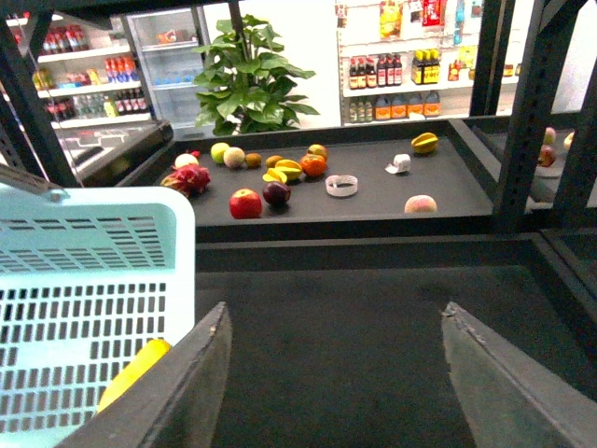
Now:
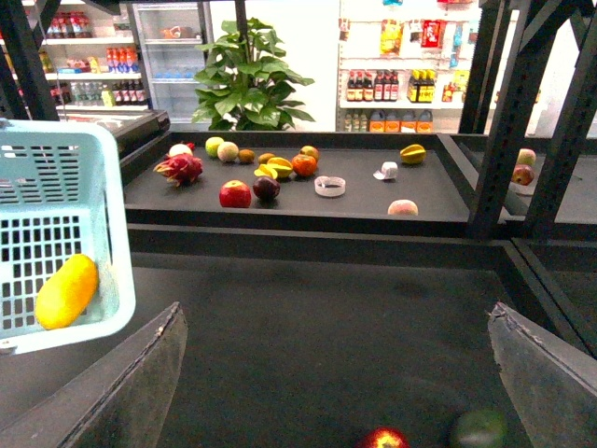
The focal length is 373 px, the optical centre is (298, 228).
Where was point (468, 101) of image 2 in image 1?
[478, 80]
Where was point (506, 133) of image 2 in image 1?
[529, 121]
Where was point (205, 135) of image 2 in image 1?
[210, 142]
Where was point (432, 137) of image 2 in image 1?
[443, 123]
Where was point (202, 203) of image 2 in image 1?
[213, 215]
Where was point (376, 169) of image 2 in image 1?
[388, 162]
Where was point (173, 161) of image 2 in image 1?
[180, 173]
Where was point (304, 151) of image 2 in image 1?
[312, 150]
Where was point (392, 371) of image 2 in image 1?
[426, 387]
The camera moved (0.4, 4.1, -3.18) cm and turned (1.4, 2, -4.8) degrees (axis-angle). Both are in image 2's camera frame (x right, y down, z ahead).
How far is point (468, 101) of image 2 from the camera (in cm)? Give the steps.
Same point in image 1: (478, 80)
Lens distortion: small
Corrected for the turn = (478, 80) rotated by (-1.4, -2, 4.8) degrees = (472, 107)
Parallax in y = 107 − 101 = 6 px, too small to triangulate
Estimated depth ≈ 175.8 cm
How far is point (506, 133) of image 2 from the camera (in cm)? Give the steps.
Same point in image 1: (529, 121)
Lens distortion: small
Corrected for the turn = (529, 121) rotated by (-1.4, -2, 4.8) degrees = (518, 151)
Parallax in y = 151 − 133 = 18 px
Pixels from centre = 151 − 228 = -77 px
Depth = (focal length × move down − pixels from centre × move ahead) ÷ parallax = (373 × 4.1 − (-77) × (-3.18)) ÷ 18 = (1529.3 − 244.86) ÷ 18 = 1284.44 ÷ 18 = 71.4 cm
